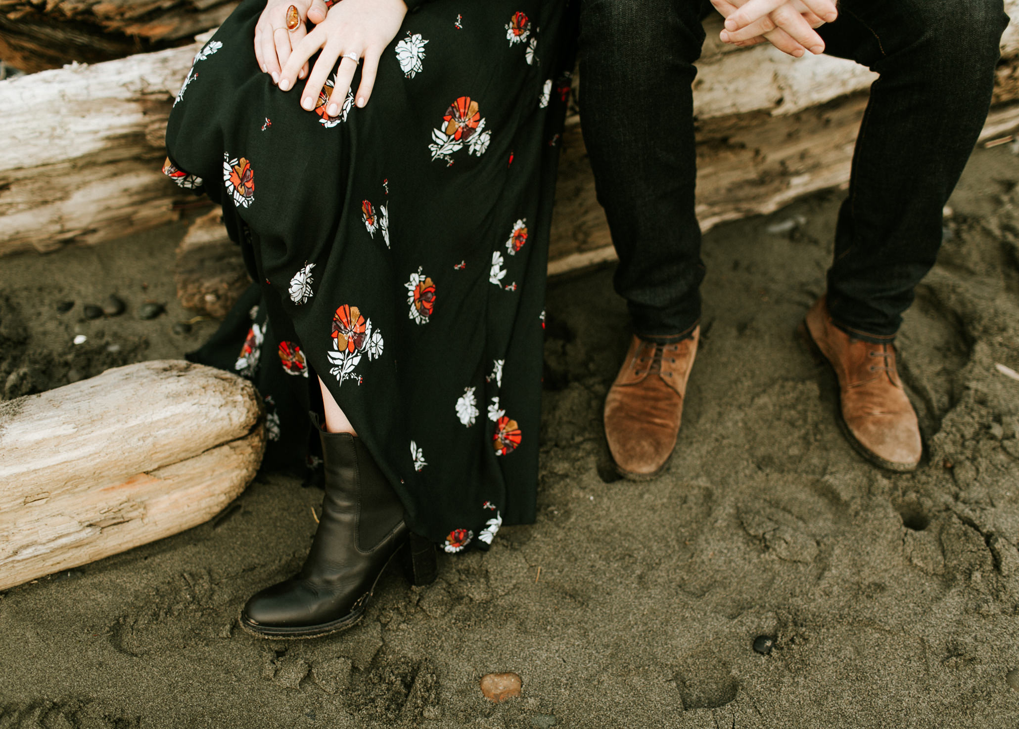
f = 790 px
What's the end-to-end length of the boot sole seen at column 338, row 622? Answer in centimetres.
22.2 cm
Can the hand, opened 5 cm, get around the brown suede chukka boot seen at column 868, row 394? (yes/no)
no
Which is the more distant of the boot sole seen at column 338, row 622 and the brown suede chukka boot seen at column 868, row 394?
the brown suede chukka boot
